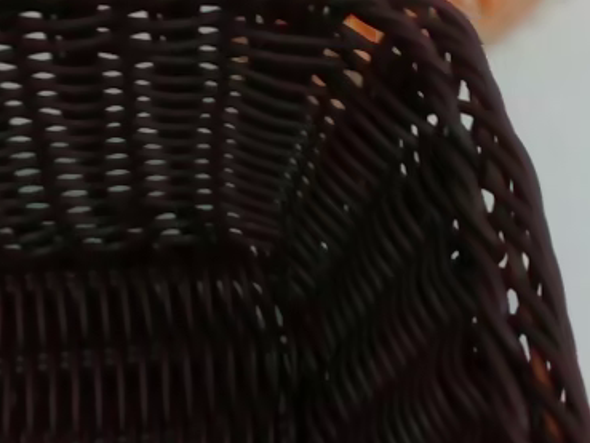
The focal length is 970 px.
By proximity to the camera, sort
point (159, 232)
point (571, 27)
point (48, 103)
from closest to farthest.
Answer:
1. point (48, 103)
2. point (159, 232)
3. point (571, 27)

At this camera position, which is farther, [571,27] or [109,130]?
[571,27]

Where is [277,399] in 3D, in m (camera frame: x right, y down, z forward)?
(-0.005, 0.051, 0.283)

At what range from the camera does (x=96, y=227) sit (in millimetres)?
289

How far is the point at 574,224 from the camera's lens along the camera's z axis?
33.2 cm

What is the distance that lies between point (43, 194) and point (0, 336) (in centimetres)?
4.3

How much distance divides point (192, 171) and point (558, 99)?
0.508ft

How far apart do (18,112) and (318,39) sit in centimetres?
8.0

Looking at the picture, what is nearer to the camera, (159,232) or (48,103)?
(48,103)

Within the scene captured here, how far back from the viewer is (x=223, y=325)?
0.956ft

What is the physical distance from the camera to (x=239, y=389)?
0.28 metres

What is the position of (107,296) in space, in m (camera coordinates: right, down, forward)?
(-0.056, 0.022, 0.290)

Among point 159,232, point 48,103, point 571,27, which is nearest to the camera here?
point 48,103

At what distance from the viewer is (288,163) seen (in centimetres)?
27.4

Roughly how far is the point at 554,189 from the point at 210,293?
0.13m

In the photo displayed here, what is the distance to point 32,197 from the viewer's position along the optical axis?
0.28 metres

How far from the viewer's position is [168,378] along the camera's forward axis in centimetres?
28.0

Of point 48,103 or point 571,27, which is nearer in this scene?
point 48,103

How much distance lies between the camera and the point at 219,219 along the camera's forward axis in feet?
0.97

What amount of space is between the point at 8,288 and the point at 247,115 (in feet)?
0.29

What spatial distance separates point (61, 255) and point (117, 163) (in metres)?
0.04

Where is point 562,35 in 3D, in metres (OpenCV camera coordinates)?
(0.105, -0.073, 0.380)

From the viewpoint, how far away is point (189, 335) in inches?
11.34
